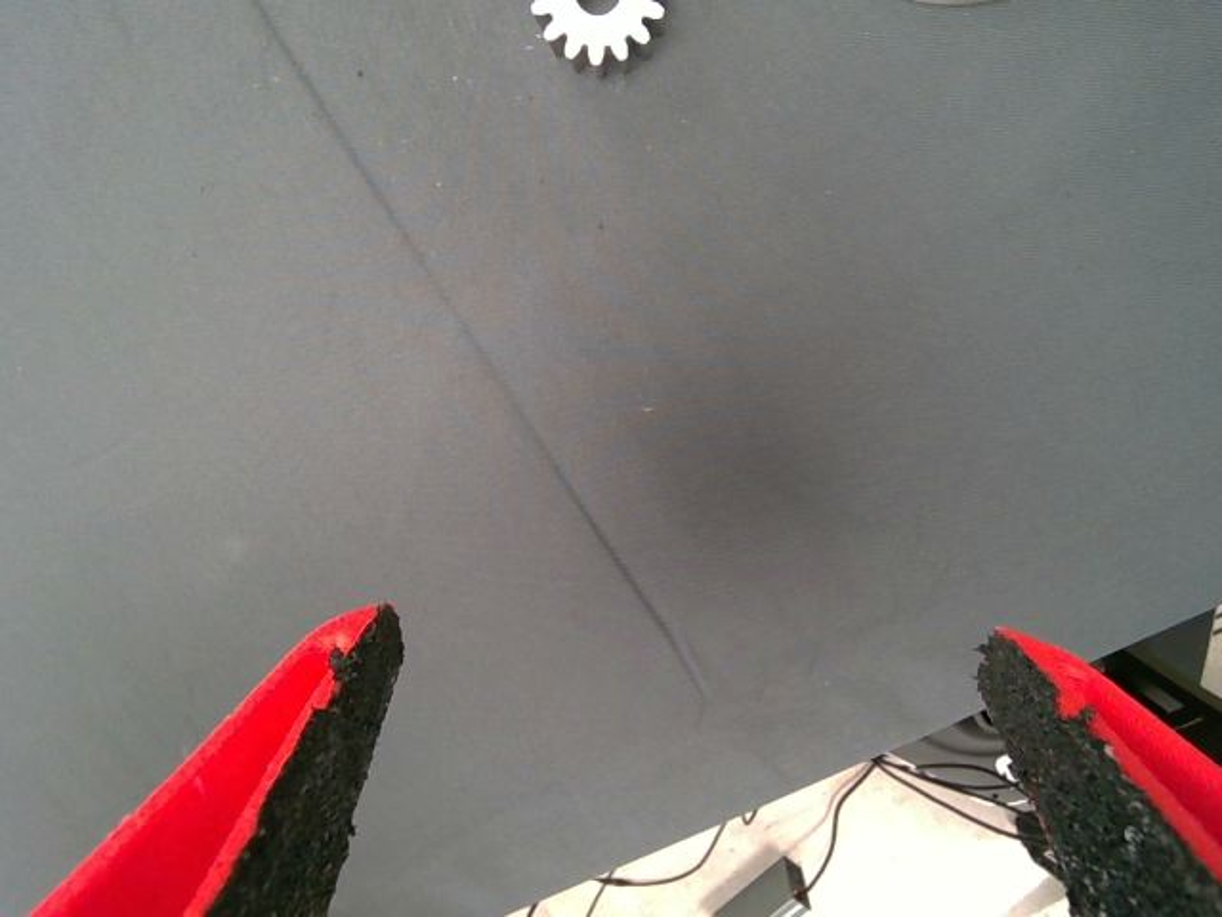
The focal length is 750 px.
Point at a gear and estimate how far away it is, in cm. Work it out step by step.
Location: (596, 33)
Edges: (543, 33), (650, 33)
Apparent size = 650 - 543 = 107 px
Physical size ~ 3.3 cm
Depth = focal length * physical size / apparent size = 750 * 3.3 / 107 = 23.1 cm
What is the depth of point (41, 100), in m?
0.254
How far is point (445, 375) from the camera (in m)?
0.280
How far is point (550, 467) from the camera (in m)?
0.290
